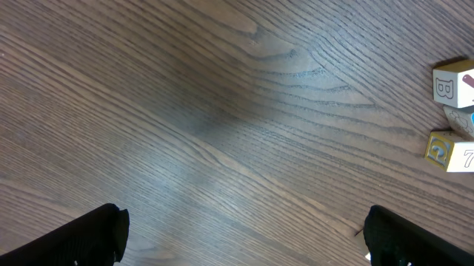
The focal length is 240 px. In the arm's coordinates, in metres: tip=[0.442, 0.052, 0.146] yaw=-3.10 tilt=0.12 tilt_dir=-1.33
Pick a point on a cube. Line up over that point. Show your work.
Cube: pixel (453, 76)
Going straight down, the gripper lands at: (241, 116)
Error right in the picture ≈ 0.171 m
Error up in the picture ≈ 0.044 m
Picture right, in the arm's axes = (cos(yaw), sin(yaw)) = (cos(-3.10), sin(-3.10)) = (-0.999, -0.042)
Picture up, in the arm's axes = (-sin(yaw), cos(yaw)) = (0.042, -0.999)
Move = error right × picture right + error up × picture up = 0.171 × (-0.999, -0.042) + 0.044 × (0.042, -0.999) = (-0.169, -0.051) m
New position = tip + move = (0.442, 0.052) + (-0.169, -0.051) = (0.273, 0.001) m
Length of the move = √((-0.169)² + (-0.051)²) = 0.177 m
Already lined up (within 0.02 m)? 0.177 ≥ 0.02, so no
